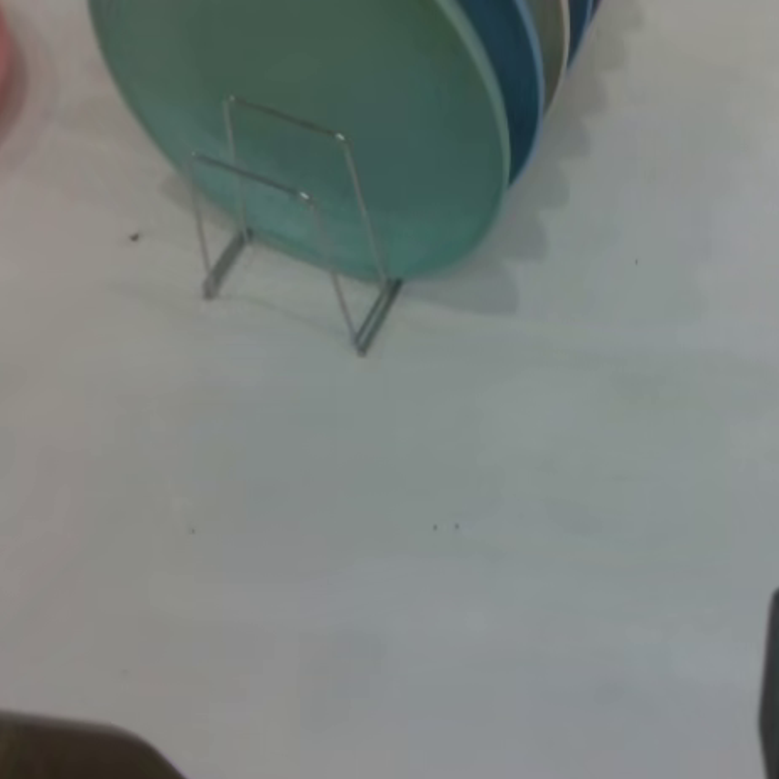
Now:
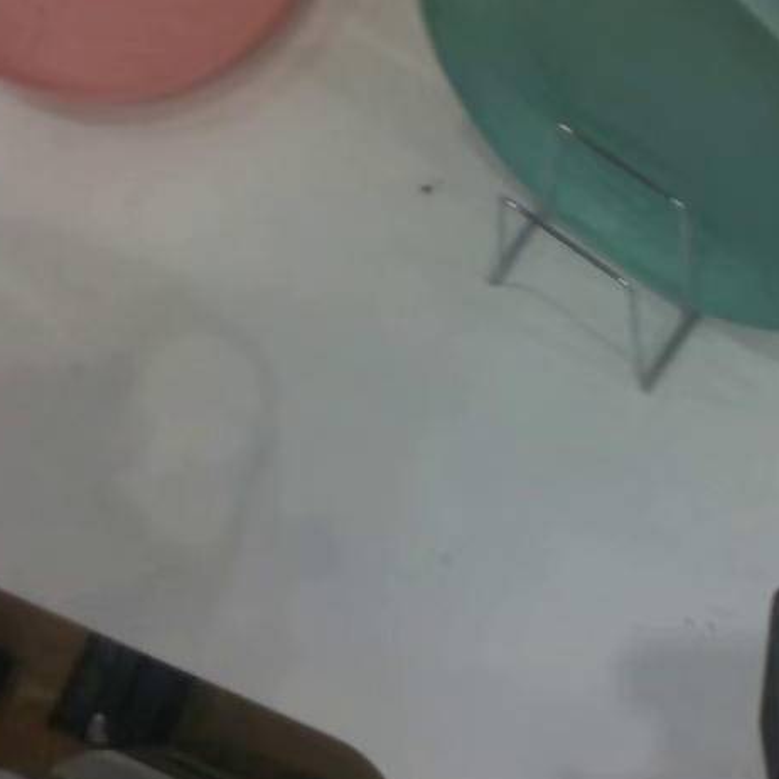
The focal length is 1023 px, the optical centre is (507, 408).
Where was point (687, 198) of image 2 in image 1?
[355, 168]
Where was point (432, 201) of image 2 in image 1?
[141, 246]
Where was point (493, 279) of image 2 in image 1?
[206, 294]
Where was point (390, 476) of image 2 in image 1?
[131, 470]
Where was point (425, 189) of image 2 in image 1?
[133, 238]
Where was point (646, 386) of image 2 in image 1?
[363, 353]
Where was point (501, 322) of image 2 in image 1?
[221, 326]
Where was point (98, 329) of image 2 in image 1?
out of view
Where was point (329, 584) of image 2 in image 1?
[79, 579]
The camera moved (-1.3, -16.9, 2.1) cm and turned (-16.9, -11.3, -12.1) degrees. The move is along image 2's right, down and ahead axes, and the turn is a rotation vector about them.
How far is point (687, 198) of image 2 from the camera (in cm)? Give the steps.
Match in image 1: (355, 168)
Lens distortion: small
Without the rotation = (355, 168) rotated by (16.9, 11.3, 12.1) degrees = (646, -190)
Parallax in y = -190 − 198 = -388 px
Pixels from centre = -190 − 408 = -598 px
Depth = (focal length × move down − pixels from centre × move ahead) / parallax = (1023 × (-16.9) − (-598) × 2.1) / (-388) = (-17288.7 − (-1255.8)) / (-388) = -16032.9 / (-388) = 41.3 cm
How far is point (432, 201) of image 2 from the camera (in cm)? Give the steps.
Match in image 1: (141, 246)
Lens distortion: small
Without the rotation = (141, 246) rotated by (16.9, 11.3, 12.1) degrees = (407, -130)
Parallax in y = -130 − 201 = -331 px
Pixels from centre = -130 − 408 = -538 px
Depth = (focal length × move down − pixels from centre × move ahead) / parallax = (1023 × (-16.9) − (-538) × 2.1) / (-331) = (-17288.7 − (-1129.8)) / (-331) = -16158.9 / (-331) = 48.8 cm
